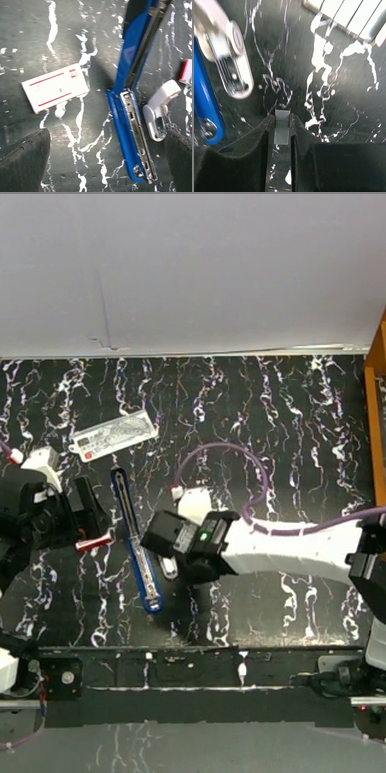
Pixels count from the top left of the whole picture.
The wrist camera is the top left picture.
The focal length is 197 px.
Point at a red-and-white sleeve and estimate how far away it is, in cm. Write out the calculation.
Position in the image: (55, 87)
Edge pixels: (27, 98), (84, 77)
Size in the image = √((84 − 27)² + (98 − 77)²) = 61 px
Physical size ≈ 6.9 cm
Distance = focal length × physical size ÷ size in the image = 197 × 6.9 ÷ 61 = 22.3 cm
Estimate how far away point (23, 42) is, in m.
0.22
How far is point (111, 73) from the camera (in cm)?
27.3
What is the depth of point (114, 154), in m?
0.29
